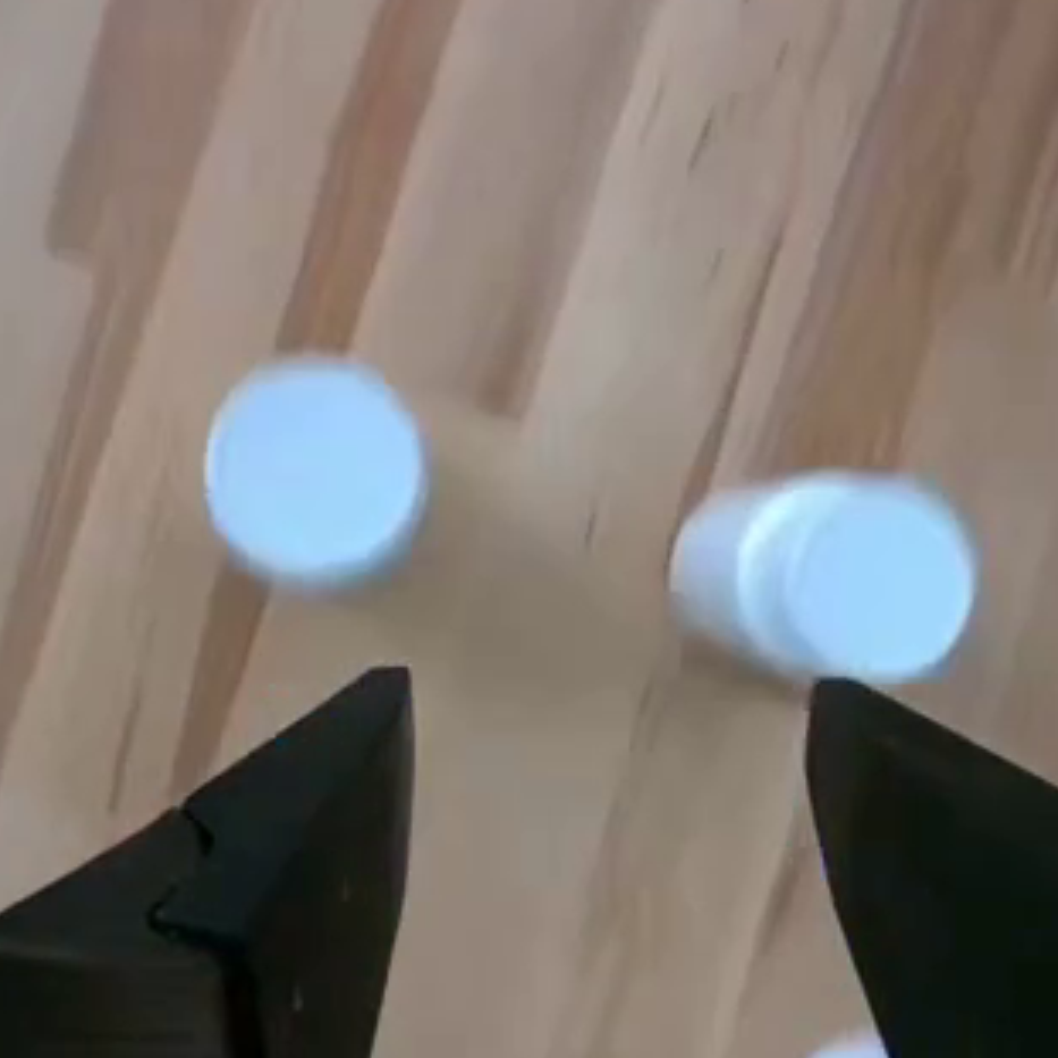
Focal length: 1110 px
**Question:** Looking at the picture, what's the actual width of the round white cap at x=311, y=460?
Options: 7.1 cm | 5.0 cm | 3.6 cm | 2.5 cm
**Answer:** 3.6 cm

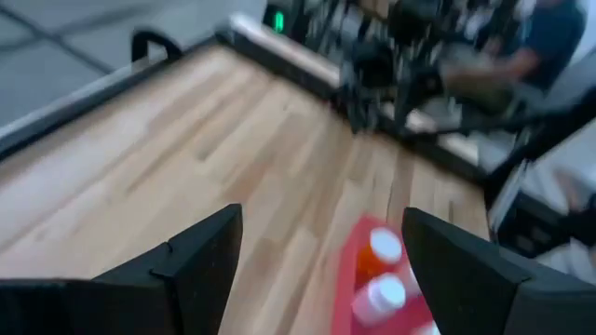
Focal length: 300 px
**Question:** Looking at the picture, what's the actual width of the white cap at x=386, y=245?
Options: 5.0 cm | 7.9 cm
**Answer:** 5.0 cm

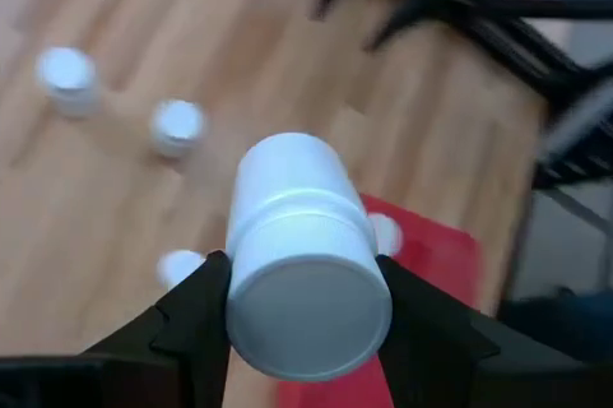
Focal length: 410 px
**Question:** Looking at the picture, what's the actual width of the wide white cap at x=310, y=297, in cm?
**Answer:** 3.2 cm.

